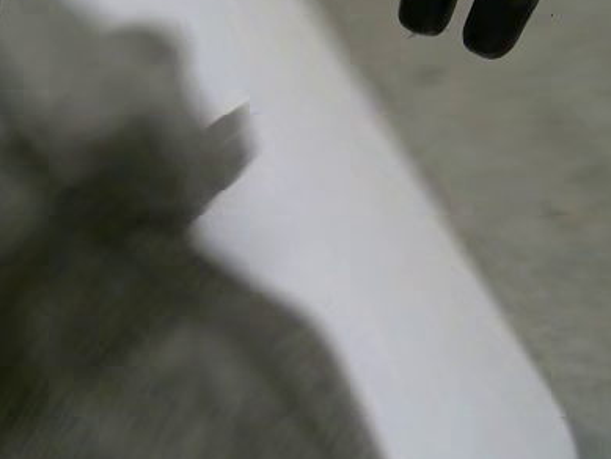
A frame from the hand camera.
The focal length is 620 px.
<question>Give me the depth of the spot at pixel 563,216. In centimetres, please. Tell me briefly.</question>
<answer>The camera sees the spot at pixel 563,216 at a depth of 67.1 cm.</answer>
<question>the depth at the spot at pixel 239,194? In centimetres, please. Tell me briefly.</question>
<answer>Looking through the camera, the spot at pixel 239,194 is about 45.6 cm away.</answer>
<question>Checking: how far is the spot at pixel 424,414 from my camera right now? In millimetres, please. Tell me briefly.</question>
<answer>Seen from the camera, the spot at pixel 424,414 lies at a depth of 513 mm.</answer>
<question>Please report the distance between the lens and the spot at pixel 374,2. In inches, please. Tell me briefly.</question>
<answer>The z-distance from the camera to the spot at pixel 374,2 is 27.4 in.</answer>
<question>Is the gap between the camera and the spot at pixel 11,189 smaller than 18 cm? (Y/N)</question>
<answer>N</answer>
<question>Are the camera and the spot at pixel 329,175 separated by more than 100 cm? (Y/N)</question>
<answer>N</answer>
